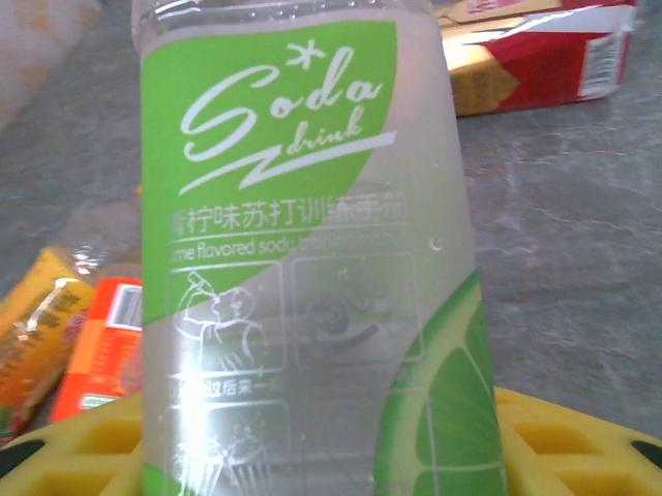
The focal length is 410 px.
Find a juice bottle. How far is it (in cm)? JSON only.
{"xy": [316, 364], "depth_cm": 5.0}
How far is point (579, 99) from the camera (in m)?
0.248
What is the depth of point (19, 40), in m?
0.591
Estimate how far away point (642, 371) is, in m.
0.180
